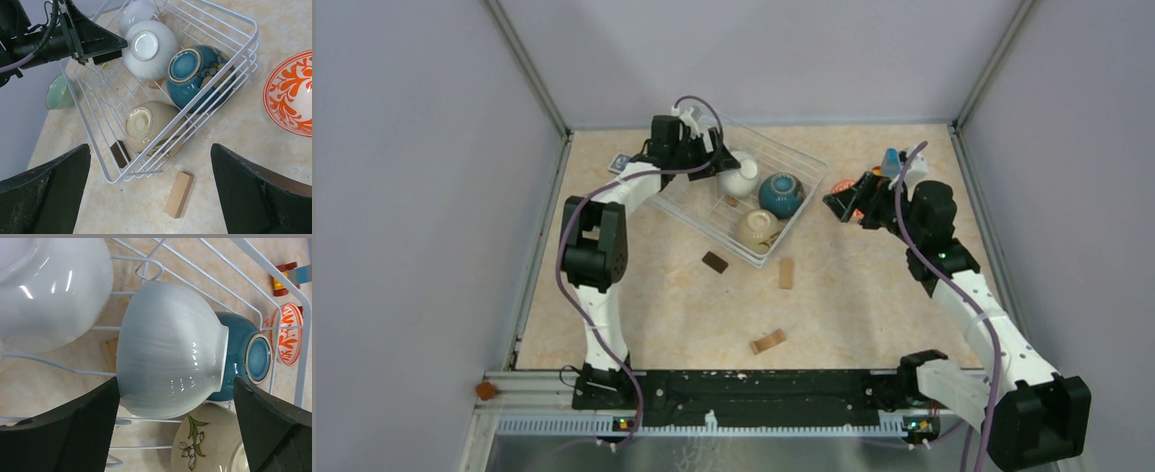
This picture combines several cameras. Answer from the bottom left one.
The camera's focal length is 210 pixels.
**How far left/right must the TCP travel to sit in line with the teal bowl at pixel <250, 355> (mm)?**
Right 82 millimeters.

**How far left/right must the TCP travel to sit in line with the beige bowl at pixel <210, 448> (mm)?**
Right 35 millimeters.

**How far left/right must the TCP travel to sit in line with the white ribbed bowl at pixel <171, 365> (mm)?**
Left 3 millimeters.

**Along the gripper's forward direction, how far do the fingertips have left to the teal bowl at pixel <250, 355> (mm)?**
About 70 millimeters.

